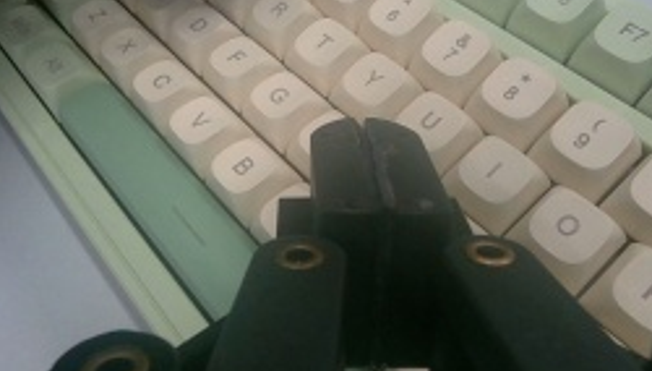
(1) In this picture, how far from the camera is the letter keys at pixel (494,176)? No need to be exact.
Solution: approx. 12 cm
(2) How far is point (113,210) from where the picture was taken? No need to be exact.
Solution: approx. 14 cm
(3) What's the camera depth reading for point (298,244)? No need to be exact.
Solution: approx. 7 cm
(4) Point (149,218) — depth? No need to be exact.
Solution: approx. 13 cm
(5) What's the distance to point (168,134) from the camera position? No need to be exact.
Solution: approx. 14 cm
